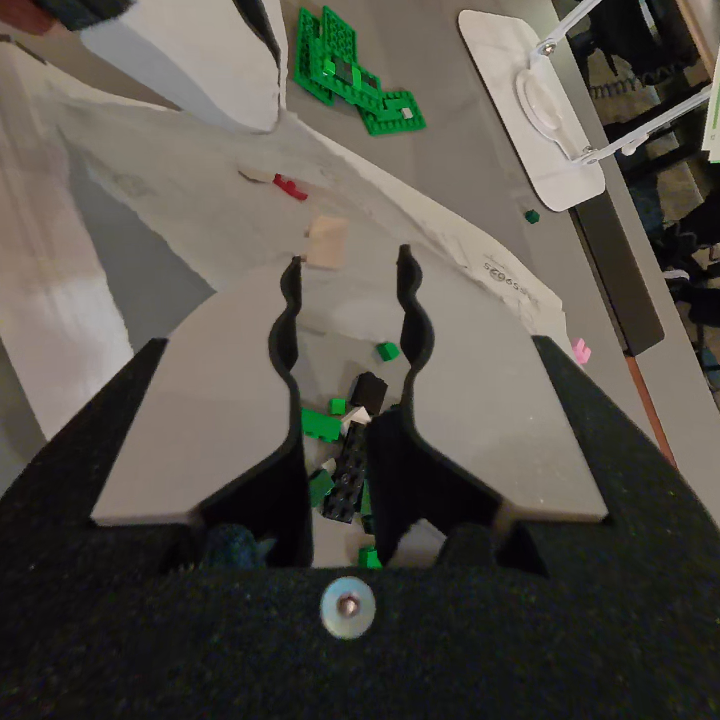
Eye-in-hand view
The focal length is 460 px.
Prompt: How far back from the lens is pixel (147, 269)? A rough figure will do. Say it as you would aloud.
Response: twenty-one centimetres

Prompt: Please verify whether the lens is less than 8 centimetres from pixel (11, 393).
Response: no

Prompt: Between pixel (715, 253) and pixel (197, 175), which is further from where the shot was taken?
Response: pixel (715, 253)

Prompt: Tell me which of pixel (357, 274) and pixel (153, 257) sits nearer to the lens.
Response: pixel (357, 274)

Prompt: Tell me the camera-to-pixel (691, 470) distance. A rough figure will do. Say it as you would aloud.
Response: fifty centimetres

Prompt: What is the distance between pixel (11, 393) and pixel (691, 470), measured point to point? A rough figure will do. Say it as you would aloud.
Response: fifty-eight centimetres

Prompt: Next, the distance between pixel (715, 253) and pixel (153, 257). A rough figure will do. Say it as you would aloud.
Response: three hundred fourteen centimetres

